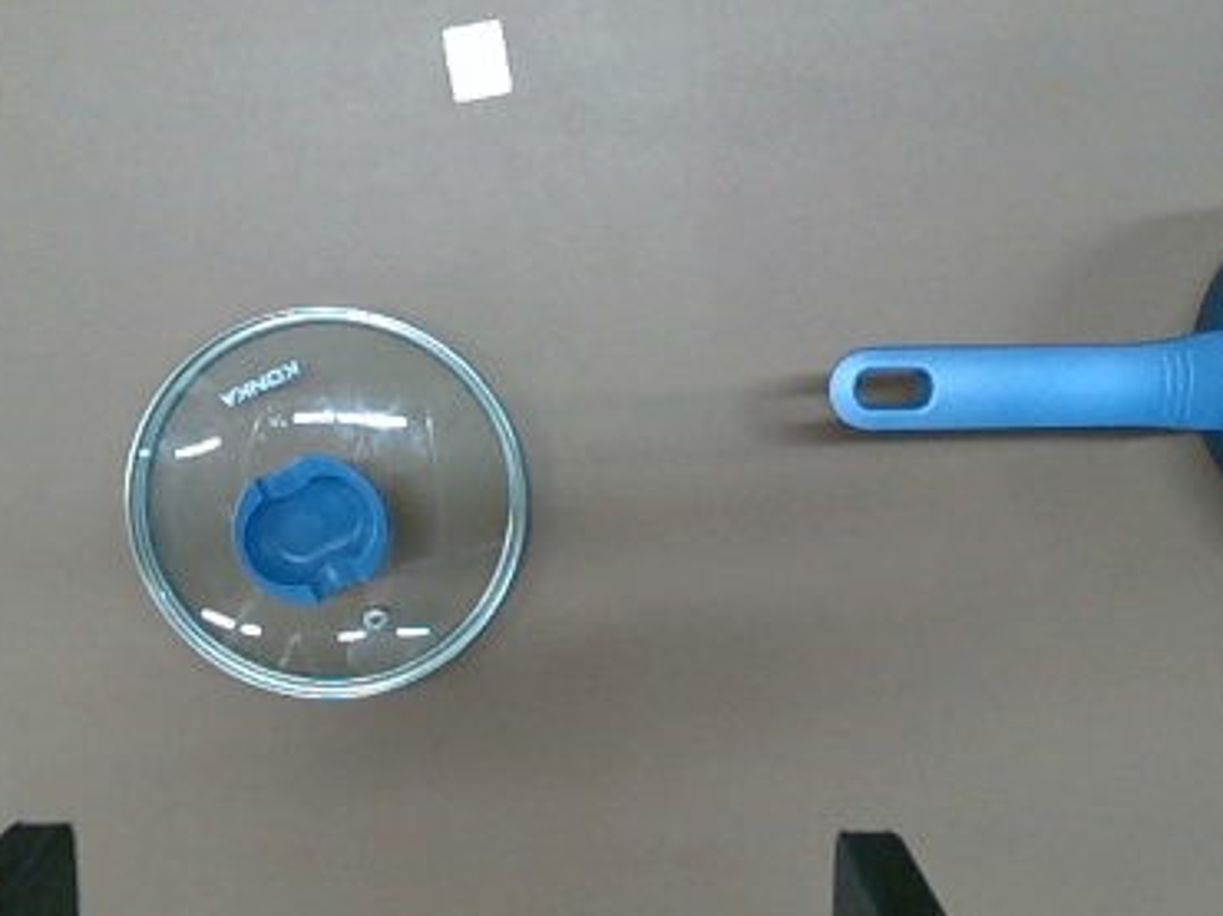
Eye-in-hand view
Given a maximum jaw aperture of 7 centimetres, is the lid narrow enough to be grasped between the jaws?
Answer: No
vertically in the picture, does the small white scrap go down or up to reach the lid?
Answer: down
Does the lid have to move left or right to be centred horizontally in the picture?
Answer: right
